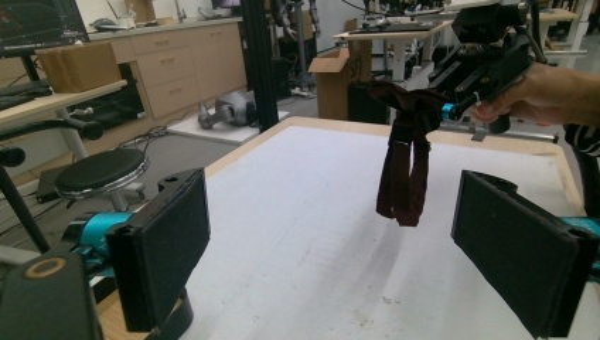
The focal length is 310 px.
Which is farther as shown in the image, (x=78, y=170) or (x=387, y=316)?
(x=78, y=170)

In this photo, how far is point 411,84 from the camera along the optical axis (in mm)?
2209

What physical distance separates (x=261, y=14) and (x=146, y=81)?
175.1cm

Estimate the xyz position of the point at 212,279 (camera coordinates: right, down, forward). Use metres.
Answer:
(-0.093, 0.117, 0.327)

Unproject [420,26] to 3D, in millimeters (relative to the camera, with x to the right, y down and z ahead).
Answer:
(779, -926, 1972)

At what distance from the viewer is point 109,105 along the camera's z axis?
8.137 ft

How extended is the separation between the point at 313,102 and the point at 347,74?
0.950m

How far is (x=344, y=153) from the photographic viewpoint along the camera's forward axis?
0.567 m

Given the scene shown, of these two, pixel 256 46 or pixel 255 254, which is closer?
pixel 255 254

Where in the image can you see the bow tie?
(404,170)

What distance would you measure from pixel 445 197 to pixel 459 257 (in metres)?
0.116

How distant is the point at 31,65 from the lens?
154.2 cm

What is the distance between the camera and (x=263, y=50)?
4.654 ft

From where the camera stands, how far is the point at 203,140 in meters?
2.476

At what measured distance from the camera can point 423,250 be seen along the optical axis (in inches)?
13.31

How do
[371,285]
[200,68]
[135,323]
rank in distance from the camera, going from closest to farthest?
[135,323], [371,285], [200,68]

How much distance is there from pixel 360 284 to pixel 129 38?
2.870 metres

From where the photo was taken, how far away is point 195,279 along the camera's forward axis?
12.96 inches
